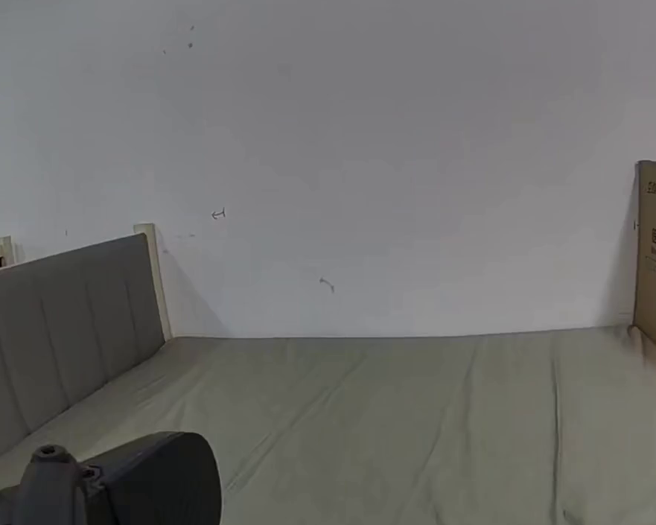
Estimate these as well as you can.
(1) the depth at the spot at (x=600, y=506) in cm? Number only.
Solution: 43.5
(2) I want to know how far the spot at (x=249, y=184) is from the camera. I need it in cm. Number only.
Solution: 124.5
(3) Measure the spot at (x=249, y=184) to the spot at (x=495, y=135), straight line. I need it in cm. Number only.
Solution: 72.0
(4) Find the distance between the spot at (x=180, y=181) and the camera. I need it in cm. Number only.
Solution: 130.4
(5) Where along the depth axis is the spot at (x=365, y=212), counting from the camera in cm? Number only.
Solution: 117.1
